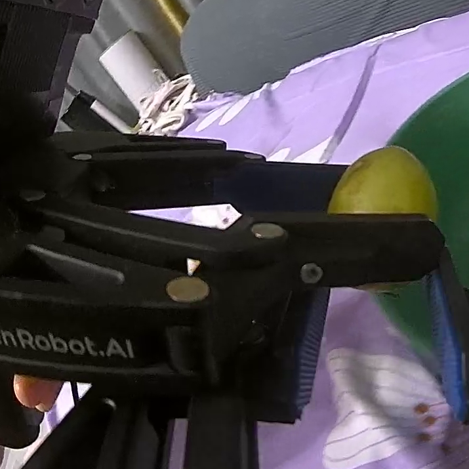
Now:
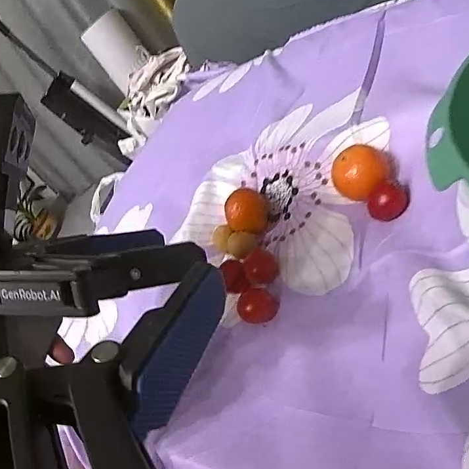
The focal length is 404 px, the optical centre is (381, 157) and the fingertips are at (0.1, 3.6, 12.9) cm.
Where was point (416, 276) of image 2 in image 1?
[331, 353]
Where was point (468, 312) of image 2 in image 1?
[363, 405]
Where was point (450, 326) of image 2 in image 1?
[351, 412]
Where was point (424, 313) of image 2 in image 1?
[335, 390]
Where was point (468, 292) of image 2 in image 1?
[372, 381]
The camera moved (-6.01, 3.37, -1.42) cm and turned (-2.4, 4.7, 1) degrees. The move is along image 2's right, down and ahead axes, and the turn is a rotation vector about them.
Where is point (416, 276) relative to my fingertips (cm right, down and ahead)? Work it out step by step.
Match in image 1: (331, 353)
Lens distortion: noticeable, but triangulation still works here
Without the rotation = (331, 353) rotated by (2.4, -4.7, -1) degrees = (302, 336)
Shift in x = 302 - 416 = -114 px
Pixels from centre = 302 - 381 = -79 px
Depth = (focal length × move right - pixels from centre × move ahead) / shift = (404 × (-6.01) - (-79) × (-1.42)) / (-114) = (-2428.04 - 112.18) / (-114) = -2540.22 / (-114) = 22.3 cm
Right of the camera ≈ 2.0 cm
Down from the camera ≈ 6.8 cm
Offset = (right, down, depth) - fingertips = (2.0, 6.8, 22.3) - (0.1, 3.6, 12.9) = (1.9, 3.2, 9.4) cm
Between the fingers? no
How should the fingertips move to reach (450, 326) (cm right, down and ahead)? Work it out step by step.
Match in image 1: (351, 412)
Lens distortion: too large to triangulate
Depth by eye ≈ 18.9 cm
Right of the camera ≈ 3.5 cm
Down from the camera ≈ 8.5 cm
Offset = (right, down, depth) - fingertips = (3.5, 8.5, 18.9) - (0.1, 3.6, 12.9) = (3.4, 4.9, 6.0) cm
Between the fingers? no
